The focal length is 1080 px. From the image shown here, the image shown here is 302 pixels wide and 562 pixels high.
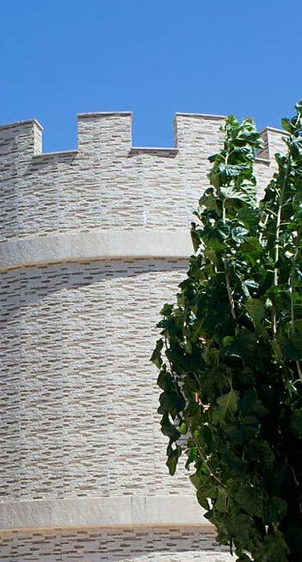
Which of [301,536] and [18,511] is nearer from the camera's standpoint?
[301,536]

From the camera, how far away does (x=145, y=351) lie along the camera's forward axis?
13486mm

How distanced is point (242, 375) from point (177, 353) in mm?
473

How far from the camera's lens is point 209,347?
5734 millimetres

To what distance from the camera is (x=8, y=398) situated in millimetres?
13596

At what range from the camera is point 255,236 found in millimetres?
5758

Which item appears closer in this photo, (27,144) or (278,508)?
(278,508)

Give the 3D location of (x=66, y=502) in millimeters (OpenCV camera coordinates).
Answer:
(-1014, 2653, 12804)

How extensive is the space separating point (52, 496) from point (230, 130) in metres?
7.83

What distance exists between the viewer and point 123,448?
13131 millimetres

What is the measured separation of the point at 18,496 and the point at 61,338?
2049 millimetres

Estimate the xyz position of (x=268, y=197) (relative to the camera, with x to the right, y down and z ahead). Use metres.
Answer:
(0.62, -0.44, 5.84)

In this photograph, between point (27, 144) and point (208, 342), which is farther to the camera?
point (27, 144)

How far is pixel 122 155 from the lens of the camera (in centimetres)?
1439

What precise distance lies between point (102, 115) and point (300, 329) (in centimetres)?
949

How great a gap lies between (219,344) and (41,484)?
783cm

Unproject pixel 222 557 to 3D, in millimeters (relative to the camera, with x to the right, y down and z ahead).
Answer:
(876, 3369, 12974)

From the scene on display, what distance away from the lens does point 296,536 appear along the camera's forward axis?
18.0 ft

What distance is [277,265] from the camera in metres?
5.66

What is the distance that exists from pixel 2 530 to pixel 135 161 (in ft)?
16.5

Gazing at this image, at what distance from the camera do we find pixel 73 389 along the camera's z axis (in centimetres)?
1337
